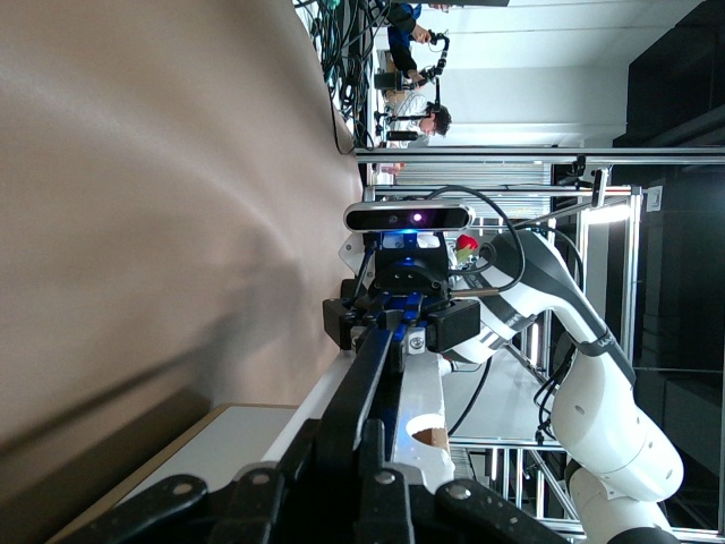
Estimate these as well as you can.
**Question:** How much is the distance from the spot at [169, 472] to the spot at [158, 257]?
1. 16.0 cm
2. 3.5 cm
3. 7.4 cm
**Answer:** 1

**Question:** How much is the distance from the spot at [484, 350] to the spot at [160, 374]?
1. 78.2 cm
2. 24.9 cm
3. 53.4 cm
4. 36.4 cm
**Answer:** 4

**Question:** How much is the distance from the spot at [162, 164] to the spot at [139, 510]?
1. 28.7 cm
2. 17.3 cm
**Answer:** 1

**Question:** Pick the nearer of the spot at [158, 257] and the spot at [484, 350].
1. the spot at [484, 350]
2. the spot at [158, 257]
**Answer:** 2

**Question:** Which is the far one, the spot at [160, 374] or the spot at [139, 510]?
1. the spot at [160, 374]
2. the spot at [139, 510]
**Answer:** 1

**Question:** In this photo, does the spot at [162, 164] lie less than 20 cm from the point the shot was taken from?
1. Yes
2. No
**Answer:** 2

**Question:** How far does the camera sit from the spot at [169, 472]?
1. 11.7 cm
2. 32.3 cm
3. 23.0 cm
4. 16.4 cm
**Answer:** 2

